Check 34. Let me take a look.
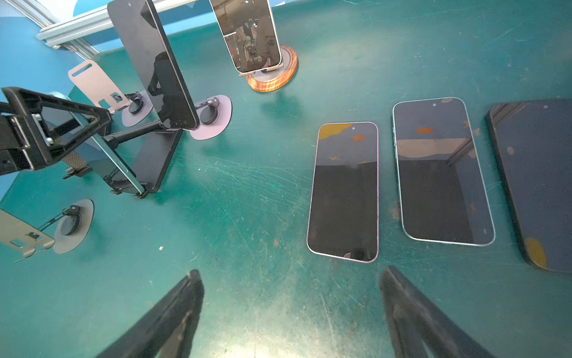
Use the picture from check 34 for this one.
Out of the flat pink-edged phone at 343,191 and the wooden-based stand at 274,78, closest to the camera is the flat pink-edged phone.
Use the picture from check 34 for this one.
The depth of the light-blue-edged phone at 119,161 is 26 cm.
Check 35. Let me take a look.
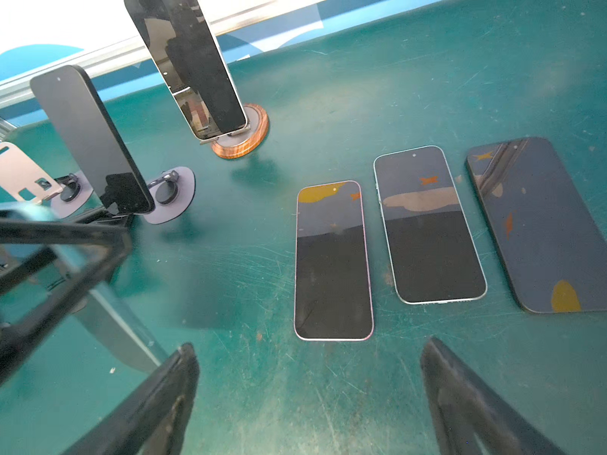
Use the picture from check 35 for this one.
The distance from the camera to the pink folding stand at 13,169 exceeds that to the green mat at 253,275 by 7 cm.
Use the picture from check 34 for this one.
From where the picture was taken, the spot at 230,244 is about 24 cm away.
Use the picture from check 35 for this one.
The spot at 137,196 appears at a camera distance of 29 cm.
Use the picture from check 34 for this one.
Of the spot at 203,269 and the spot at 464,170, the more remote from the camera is the spot at 203,269.
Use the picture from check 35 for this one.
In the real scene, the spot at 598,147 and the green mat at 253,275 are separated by 35 cm, point to point.
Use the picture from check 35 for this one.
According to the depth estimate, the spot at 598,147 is 23 cm from the camera.
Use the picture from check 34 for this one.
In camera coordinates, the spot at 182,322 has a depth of 8 cm.
